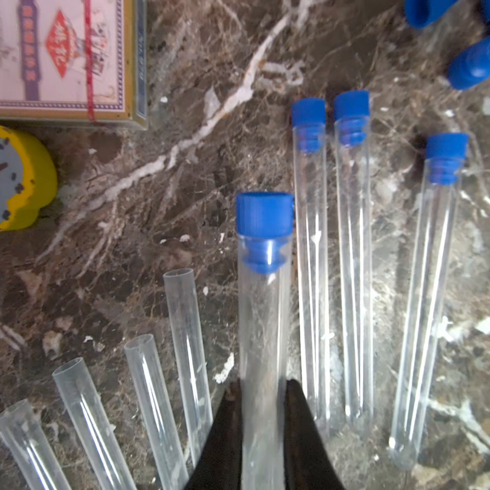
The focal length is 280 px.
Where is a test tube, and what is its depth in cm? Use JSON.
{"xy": [444, 155], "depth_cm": 12.2}
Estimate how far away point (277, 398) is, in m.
0.087
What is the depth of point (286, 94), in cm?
13.6
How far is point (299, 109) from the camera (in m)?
0.124
